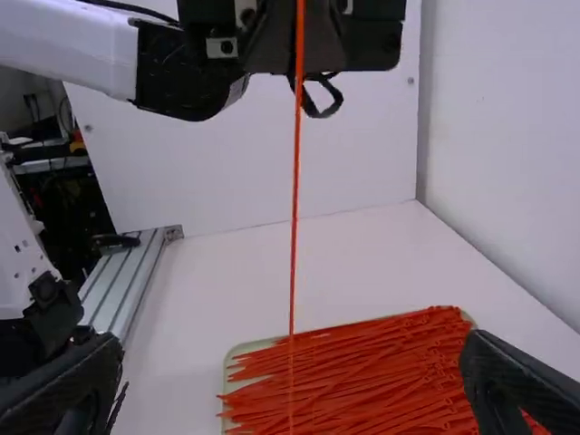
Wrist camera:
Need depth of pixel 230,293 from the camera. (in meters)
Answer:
0.661 meters
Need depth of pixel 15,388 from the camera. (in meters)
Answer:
0.066 meters
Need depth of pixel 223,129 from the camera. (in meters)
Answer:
0.792 meters
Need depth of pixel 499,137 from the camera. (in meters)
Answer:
0.631 meters
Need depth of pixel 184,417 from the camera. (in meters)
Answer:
0.442 meters
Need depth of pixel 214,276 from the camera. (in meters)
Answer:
0.717 meters
